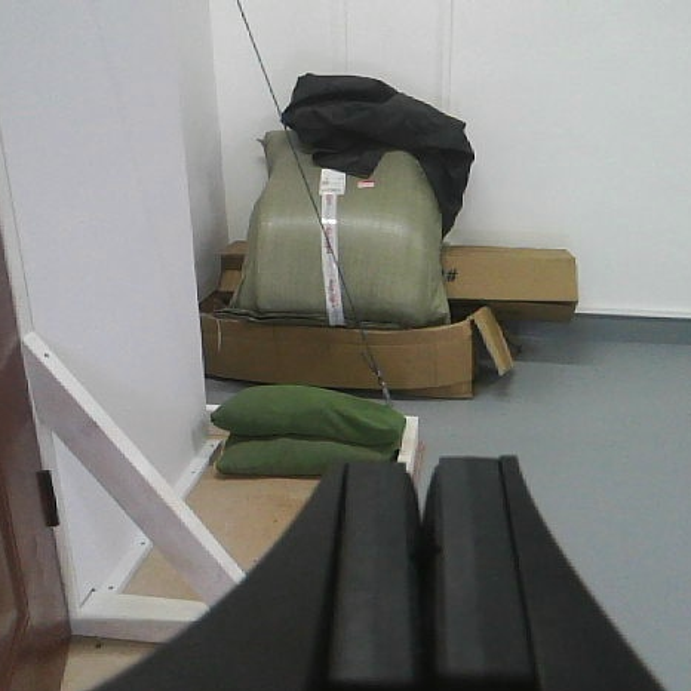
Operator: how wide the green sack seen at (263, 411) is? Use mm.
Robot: 124 millimeters
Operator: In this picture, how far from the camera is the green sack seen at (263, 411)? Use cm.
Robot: 179 centimeters
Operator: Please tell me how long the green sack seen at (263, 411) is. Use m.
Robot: 0.45 meters
